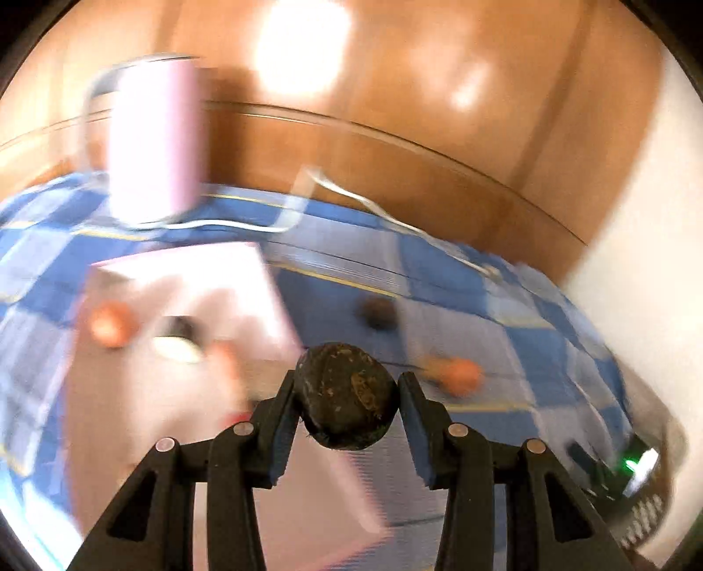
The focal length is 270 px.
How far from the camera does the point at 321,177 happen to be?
0.46m

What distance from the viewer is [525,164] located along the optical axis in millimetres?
425

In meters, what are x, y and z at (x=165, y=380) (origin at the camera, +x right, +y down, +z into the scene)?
(-0.146, 0.059, 0.173)

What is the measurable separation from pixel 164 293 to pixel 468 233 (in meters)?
0.58

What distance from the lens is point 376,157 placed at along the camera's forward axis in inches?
17.26

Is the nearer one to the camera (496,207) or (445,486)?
(445,486)

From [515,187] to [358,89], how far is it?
380mm

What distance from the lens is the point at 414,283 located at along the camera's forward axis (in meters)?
0.39

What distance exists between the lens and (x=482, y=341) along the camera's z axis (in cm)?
34.3

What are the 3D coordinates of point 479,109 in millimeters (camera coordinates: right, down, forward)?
(241, -364, 358)

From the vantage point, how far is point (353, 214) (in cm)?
46.2

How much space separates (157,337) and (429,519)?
25.6 centimetres

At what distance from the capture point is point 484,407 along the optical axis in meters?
0.26

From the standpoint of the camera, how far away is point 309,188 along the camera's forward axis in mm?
475

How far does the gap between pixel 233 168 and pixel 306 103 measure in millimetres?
184

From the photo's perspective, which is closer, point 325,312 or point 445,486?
point 445,486

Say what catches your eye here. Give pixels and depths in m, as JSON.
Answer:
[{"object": "blue checked bedspread", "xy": [440, 281], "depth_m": 0.410}, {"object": "orange fruit", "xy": [457, 376], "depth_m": 0.239}, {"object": "open pink box", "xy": [211, 281], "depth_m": 0.259}]
